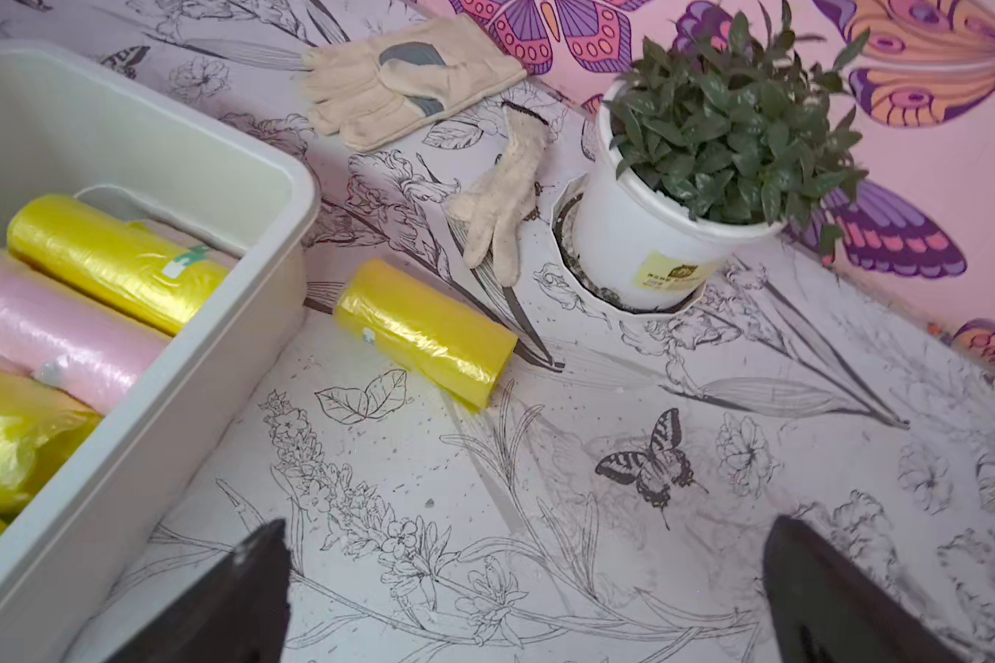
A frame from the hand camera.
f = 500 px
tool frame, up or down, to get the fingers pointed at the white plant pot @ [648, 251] In the tool frame, pointing straight at the white plant pot @ [648, 251] requires the gripper to move down.
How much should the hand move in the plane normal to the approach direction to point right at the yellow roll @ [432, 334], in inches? The in-plane displacement from the gripper axis to the yellow roll @ [432, 334] amounts to 2.9 inches to the left and 4.3 inches down.
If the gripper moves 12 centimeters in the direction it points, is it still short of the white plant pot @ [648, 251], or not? yep
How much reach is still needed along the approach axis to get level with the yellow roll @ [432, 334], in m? Moving straight along its axis, the tool tip reaches the level of the yellow roll @ [432, 334] after 0.238 meters.
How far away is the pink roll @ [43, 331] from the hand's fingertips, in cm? The pink roll @ [43, 331] sits 31.7 centimeters from the gripper's fingertips.
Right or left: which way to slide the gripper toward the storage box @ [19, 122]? To reach the storage box @ [19, 122], the hand has to go left.
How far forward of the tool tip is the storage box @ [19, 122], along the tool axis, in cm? Measured along the approach axis, the fingertips are short of the storage box @ [19, 122] by 23.9 centimeters.
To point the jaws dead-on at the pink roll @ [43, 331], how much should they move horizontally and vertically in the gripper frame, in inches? Aligning the claw with the pink roll @ [43, 331] in the gripper frame takes 10.5 inches to the left and 2.3 inches down.
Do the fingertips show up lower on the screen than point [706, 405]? Yep.
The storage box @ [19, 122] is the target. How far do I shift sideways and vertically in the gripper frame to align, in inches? To line the gripper up with the storage box @ [19, 122] in its own frame, it should move 12.2 inches to the left and 1.1 inches up.
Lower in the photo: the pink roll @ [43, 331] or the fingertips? The fingertips are lower in the photo.
